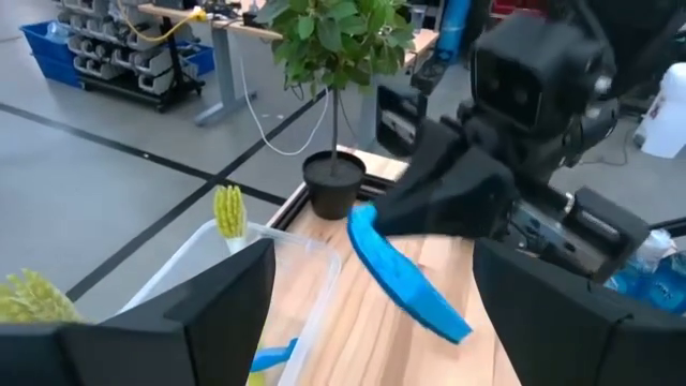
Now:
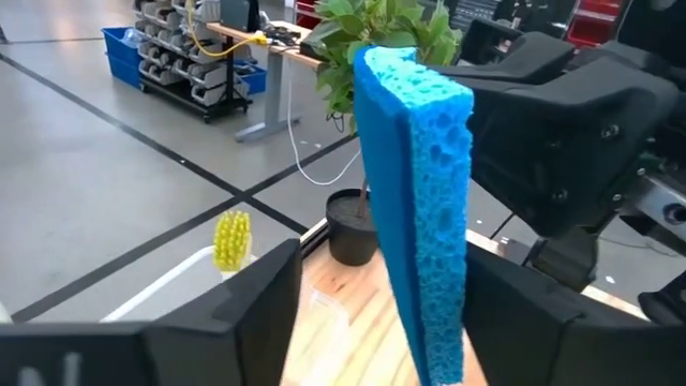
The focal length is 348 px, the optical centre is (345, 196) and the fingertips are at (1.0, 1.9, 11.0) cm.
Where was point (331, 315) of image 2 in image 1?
[325, 261]
